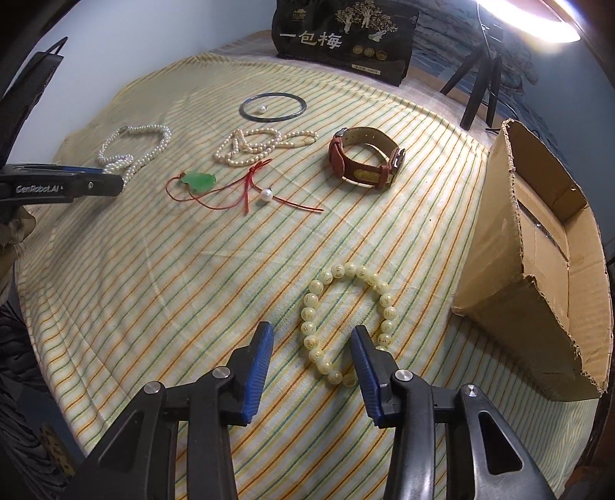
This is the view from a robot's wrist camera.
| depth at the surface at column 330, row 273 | 133 mm |
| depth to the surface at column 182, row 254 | 137 mm |
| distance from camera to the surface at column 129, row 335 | 112 mm |
